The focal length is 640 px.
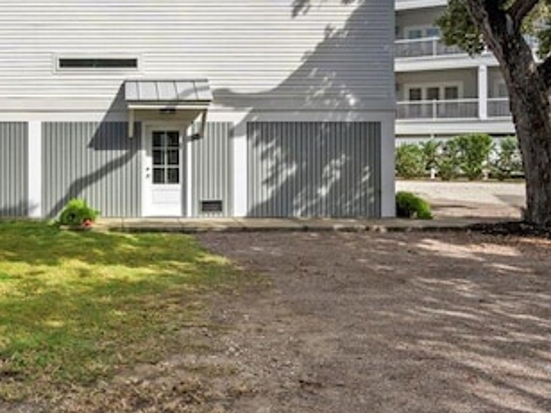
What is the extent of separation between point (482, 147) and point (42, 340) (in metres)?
25.7

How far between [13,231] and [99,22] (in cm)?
466

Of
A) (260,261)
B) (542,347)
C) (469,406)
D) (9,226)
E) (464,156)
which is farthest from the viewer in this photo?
(464,156)

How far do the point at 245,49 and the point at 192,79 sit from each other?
128 cm

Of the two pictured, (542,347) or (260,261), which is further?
(260,261)

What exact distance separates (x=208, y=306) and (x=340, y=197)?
24.6 feet

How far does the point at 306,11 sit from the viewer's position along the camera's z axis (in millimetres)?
13096

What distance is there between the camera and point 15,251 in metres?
9.10

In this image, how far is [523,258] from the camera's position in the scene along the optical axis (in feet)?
33.4

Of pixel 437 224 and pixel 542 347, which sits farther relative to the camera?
pixel 437 224

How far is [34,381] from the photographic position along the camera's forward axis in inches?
162

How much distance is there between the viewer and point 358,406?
408cm

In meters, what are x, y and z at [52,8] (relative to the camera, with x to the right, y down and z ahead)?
(-4.54, -4.07, 12.21)

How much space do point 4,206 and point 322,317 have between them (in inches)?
338

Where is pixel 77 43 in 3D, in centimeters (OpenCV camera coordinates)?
(-404, -334, 1240)

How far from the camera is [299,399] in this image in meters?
4.14

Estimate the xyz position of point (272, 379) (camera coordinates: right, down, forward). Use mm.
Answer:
(-39, 1155, 4461)

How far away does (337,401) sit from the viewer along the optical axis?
414 cm

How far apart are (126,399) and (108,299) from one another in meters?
2.76

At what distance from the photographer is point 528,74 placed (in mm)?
12060

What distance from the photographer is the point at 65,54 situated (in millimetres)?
12359

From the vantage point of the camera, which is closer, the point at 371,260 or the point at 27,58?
the point at 371,260

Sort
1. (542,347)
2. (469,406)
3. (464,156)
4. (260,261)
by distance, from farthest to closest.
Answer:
(464,156) > (260,261) > (542,347) > (469,406)
